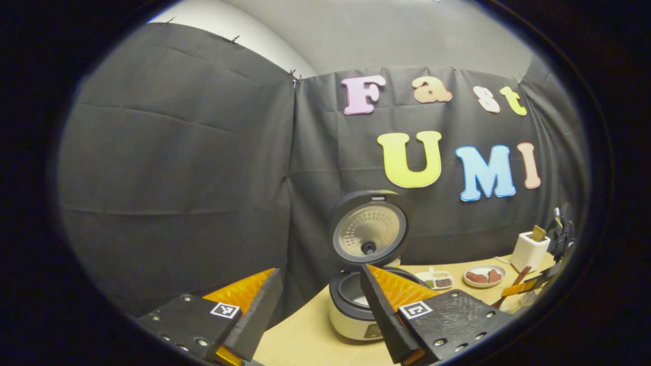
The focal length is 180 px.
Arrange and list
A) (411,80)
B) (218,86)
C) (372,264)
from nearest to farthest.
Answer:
(372,264) < (218,86) < (411,80)

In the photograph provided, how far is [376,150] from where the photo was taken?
93.3cm

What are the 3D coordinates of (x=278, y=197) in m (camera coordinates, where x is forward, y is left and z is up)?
(0.983, 0.264, -0.096)

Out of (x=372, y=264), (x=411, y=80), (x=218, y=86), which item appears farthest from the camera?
(x=411, y=80)

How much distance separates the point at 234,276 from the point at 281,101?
1.191m

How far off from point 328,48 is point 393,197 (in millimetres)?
2728

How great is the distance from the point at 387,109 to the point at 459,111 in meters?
0.466

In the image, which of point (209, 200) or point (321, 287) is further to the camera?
point (321, 287)

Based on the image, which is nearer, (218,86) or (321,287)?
(218,86)

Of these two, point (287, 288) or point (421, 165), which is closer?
point (421, 165)

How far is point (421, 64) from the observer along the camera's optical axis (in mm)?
873

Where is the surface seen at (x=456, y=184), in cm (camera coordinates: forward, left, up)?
(74.9, -68.5, -1.3)

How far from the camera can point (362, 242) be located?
476 millimetres

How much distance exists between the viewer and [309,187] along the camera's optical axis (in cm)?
102.5

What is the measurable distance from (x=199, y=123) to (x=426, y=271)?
123.5 cm

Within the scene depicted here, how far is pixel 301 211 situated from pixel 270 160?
0.378 meters

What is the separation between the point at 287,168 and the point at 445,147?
3.102 feet

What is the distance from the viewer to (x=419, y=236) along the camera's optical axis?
79.9 cm

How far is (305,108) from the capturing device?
111.8 cm

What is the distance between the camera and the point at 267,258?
83.7 centimetres

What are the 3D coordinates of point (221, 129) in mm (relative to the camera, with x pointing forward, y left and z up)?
(683, 475, 276)

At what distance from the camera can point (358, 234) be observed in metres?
0.470

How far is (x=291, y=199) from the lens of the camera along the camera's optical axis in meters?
1.052
